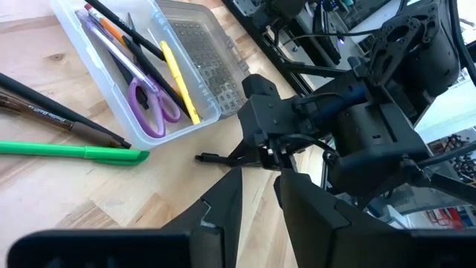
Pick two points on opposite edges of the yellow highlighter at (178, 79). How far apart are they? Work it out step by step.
Real span ≈ 13.1 cm
Edge pixels: (163, 41), (197, 124)
Apparent span = √((197 - 163)² + (124 - 41)²) = 90 px
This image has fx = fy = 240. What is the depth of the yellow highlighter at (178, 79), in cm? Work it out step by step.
Depth = focal length · real span / apparent span = 240 · 13.1 / 90 = 34.9 cm
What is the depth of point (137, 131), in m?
0.26
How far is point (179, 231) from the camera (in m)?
0.04
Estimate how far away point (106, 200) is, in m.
0.23
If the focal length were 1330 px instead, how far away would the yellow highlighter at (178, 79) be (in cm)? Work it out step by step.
Depth = focal length · real span / apparent span = 1330 · 13.1 / 90 = 193.6 cm
